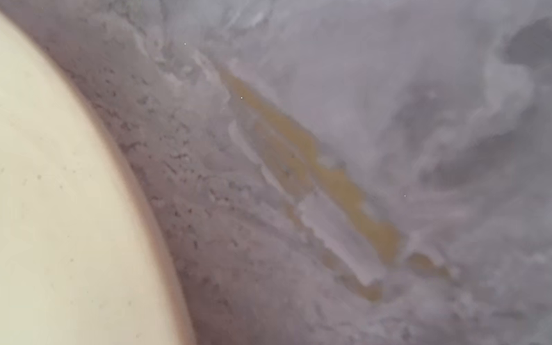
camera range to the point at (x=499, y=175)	8 centimeters
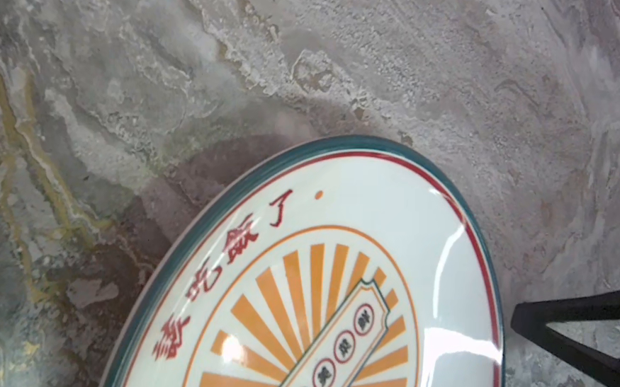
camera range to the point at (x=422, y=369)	25 centimeters
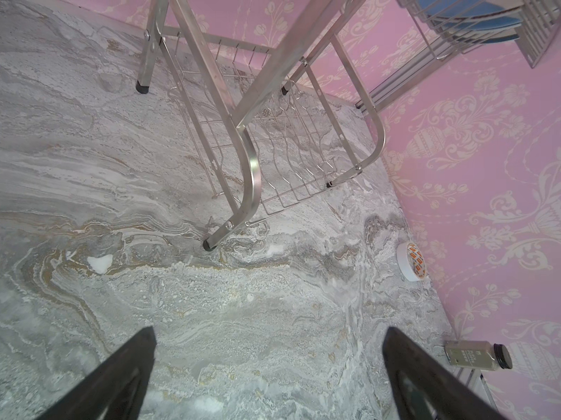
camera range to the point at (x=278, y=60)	15 centimeters
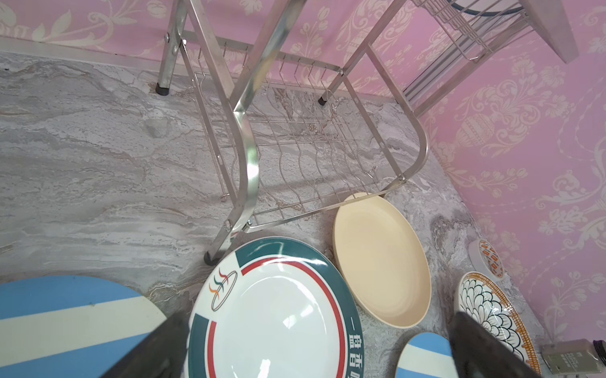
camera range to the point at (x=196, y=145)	37 centimeters
